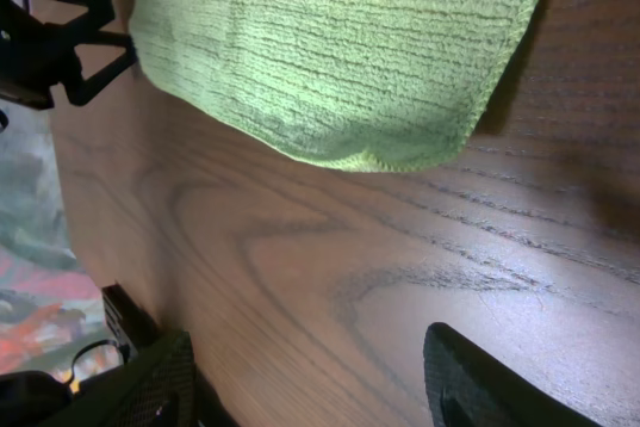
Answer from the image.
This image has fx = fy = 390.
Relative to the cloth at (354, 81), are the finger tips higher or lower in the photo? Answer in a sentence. In the photo, the finger tips appear lower than the cloth at (354, 81).
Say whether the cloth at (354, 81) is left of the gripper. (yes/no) No
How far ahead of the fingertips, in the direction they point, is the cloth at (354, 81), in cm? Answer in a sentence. In the pointing direction, the distance still to close between the jaws and the cloth at (354, 81) is 9.3 cm.
